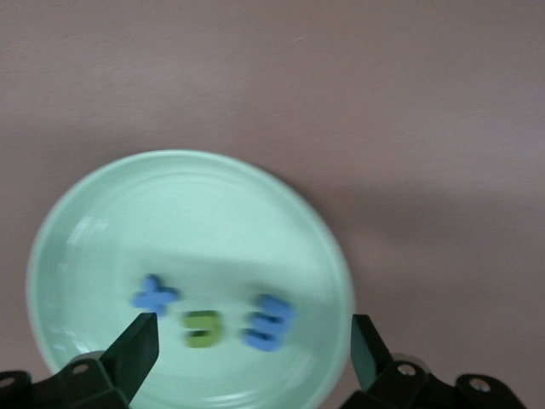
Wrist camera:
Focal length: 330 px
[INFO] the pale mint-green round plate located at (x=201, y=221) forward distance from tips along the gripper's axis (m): 0.055
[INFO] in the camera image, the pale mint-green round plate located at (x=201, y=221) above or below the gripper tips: above
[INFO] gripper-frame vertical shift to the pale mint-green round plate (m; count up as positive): 0.049
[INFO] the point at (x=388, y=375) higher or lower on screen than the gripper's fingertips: lower
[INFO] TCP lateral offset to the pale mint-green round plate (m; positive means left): 0.038
